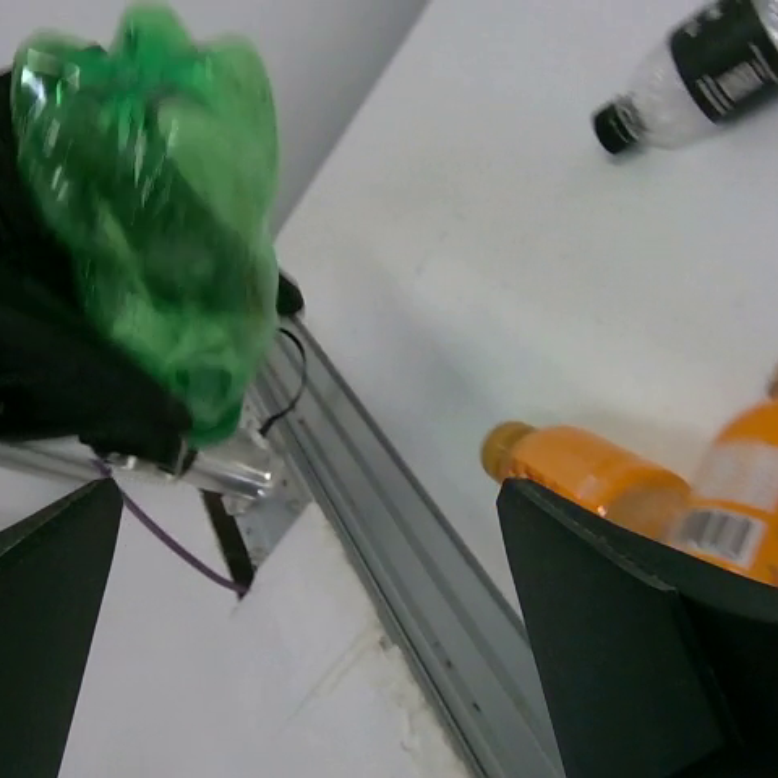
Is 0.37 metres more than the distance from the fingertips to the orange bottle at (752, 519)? Yep
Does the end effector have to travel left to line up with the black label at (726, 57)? Nope
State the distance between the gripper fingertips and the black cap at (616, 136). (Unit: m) 0.364 metres
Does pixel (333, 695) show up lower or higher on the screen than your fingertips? Lower
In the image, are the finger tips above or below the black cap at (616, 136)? Below
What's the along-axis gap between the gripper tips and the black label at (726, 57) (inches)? 10.6 inches
